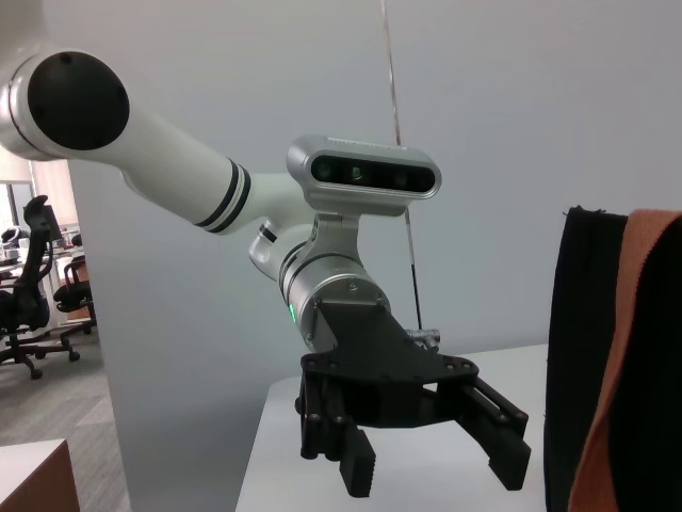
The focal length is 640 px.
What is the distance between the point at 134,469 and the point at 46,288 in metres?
4.386

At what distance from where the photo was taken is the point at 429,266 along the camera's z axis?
0.807 metres

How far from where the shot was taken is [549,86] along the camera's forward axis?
78.2 centimetres

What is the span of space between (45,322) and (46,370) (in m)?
0.314

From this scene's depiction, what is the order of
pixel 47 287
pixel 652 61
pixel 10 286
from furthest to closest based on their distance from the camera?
1. pixel 47 287
2. pixel 10 286
3. pixel 652 61

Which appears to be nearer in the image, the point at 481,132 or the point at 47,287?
the point at 481,132

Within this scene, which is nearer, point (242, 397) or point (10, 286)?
point (242, 397)

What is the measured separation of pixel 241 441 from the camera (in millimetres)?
825

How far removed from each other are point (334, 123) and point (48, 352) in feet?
13.211

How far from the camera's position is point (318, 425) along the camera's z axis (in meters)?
0.279

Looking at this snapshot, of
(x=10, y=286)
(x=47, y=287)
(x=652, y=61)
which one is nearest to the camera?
(x=652, y=61)

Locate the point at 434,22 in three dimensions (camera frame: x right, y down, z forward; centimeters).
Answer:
(10.2, -27.9, 77.3)

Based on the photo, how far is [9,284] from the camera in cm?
431.9

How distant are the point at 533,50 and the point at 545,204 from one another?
18.4 cm

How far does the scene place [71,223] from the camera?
5.390 meters

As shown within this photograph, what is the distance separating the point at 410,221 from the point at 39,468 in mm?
775

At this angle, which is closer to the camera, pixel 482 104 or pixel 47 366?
pixel 482 104

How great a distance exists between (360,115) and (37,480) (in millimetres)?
818

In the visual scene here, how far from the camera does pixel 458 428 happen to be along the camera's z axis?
0.586 meters

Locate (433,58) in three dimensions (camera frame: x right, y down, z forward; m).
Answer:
(0.102, -0.239, 0.778)

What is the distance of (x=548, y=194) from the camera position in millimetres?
797

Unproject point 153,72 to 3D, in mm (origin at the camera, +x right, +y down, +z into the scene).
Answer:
(-231, -220, 773)

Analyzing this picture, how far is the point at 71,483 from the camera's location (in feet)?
3.957
